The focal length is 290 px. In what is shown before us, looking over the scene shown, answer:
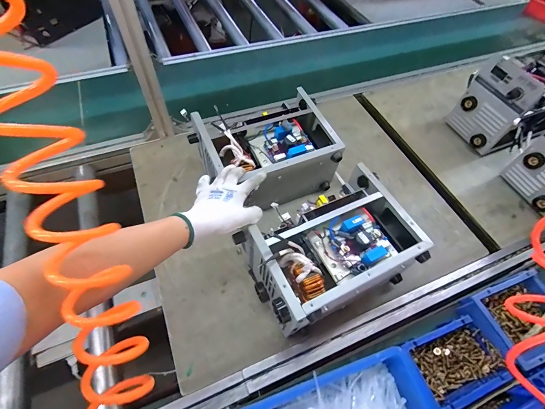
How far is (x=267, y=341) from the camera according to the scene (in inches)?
20.76

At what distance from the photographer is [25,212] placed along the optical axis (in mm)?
815

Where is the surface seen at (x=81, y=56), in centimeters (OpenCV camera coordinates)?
(-74.3, -57.5, 111.8)

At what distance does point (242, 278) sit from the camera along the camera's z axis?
590 mm

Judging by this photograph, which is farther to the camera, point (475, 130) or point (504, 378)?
point (475, 130)

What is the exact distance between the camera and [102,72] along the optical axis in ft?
3.198

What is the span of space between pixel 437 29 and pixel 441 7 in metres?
0.246

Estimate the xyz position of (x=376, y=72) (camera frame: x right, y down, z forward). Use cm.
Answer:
(38.4, -48.9, 106.4)

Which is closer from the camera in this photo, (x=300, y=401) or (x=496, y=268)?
(x=300, y=401)

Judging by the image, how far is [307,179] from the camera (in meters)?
0.649

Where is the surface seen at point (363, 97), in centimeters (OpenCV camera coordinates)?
(30.7, -36.4, 97.3)

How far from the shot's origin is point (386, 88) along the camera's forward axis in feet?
3.332

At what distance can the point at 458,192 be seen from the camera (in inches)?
29.82

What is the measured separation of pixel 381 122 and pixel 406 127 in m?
0.082

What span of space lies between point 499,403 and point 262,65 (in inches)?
44.93

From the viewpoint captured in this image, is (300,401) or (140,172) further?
(140,172)

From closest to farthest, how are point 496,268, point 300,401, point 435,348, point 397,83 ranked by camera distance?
point 300,401, point 435,348, point 496,268, point 397,83

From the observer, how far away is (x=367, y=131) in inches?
33.53

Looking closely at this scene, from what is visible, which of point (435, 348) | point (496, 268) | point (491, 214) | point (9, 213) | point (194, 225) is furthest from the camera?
point (9, 213)

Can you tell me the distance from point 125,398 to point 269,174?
401mm

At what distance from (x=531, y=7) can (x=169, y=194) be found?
1.922 metres

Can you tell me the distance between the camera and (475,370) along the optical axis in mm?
469

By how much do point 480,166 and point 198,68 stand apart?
3.153 ft
